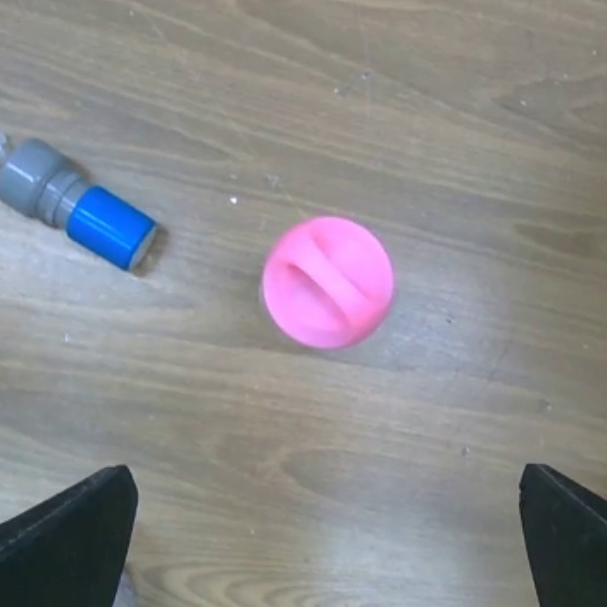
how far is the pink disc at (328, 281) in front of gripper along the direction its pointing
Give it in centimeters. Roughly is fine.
7
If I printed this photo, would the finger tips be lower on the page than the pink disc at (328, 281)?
yes
